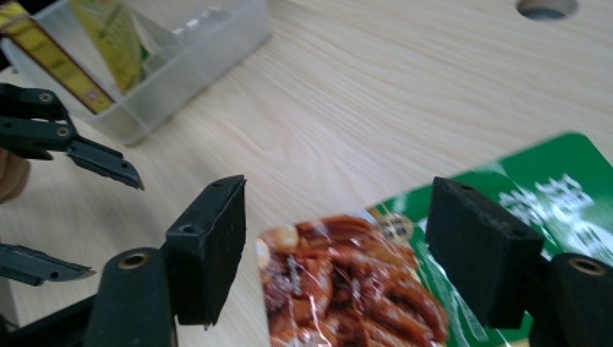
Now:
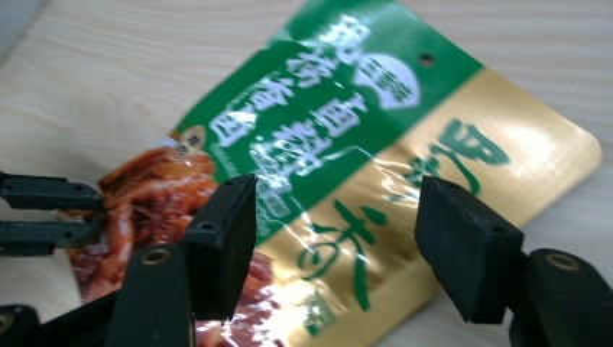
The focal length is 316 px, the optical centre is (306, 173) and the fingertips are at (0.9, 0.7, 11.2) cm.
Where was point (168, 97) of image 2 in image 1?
[369, 173]
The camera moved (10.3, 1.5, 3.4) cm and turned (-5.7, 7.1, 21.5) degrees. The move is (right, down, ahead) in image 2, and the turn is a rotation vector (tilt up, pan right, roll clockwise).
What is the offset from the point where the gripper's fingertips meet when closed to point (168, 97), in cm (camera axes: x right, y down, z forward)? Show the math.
In image 1: (369, 173)
Lens distortion: small
Without the rotation = (369, 173) rotated by (5.7, -7.1, -21.5) degrees = (320, 127)
Parallax in x = 320 - 168 = 152 px
Pixels from centre = 320 - 306 = 14 px
Depth = (focal length * move right - pixels from centre * move ahead) / parallax = (316 * 10.3 - 14 * 3.4) / 152 = (3254.8 - 47.6) / 152 = 3207.2 / 152 = 21.1 cm
Right of the camera = (x - centre x) * depth / focal length = (168 - 306) * 21.1 / 316 = -9.2 cm
Down from the camera = (y - centre y) * depth / focal length = (97 - 173) * 21.1 / 316 = -5.1 cm
From the fingertips = (right, down, depth) - fingertips = (-9.2, -5.1, 21.1) - (0.9, 0.7, 11.2) = (-10.1, -5.8, 9.9) cm
Would closing now pinch that exact spot? no
